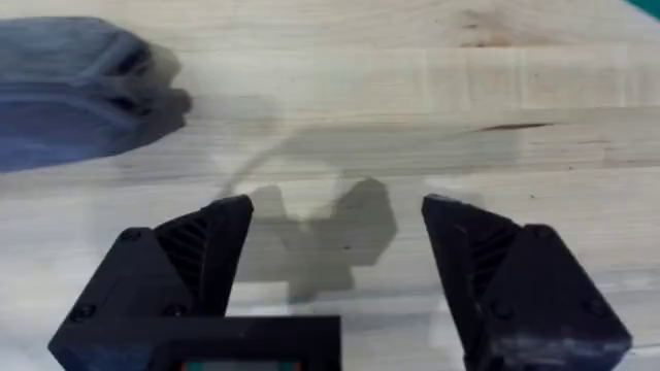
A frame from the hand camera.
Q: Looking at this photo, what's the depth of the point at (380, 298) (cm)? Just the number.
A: 27.5
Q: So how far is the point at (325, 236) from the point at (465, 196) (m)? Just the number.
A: 0.107
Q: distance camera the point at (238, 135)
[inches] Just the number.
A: 10.3
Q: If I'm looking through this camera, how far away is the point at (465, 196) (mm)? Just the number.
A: 277
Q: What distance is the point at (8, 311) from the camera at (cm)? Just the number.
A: 25.4
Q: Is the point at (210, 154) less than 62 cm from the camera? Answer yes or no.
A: Yes.
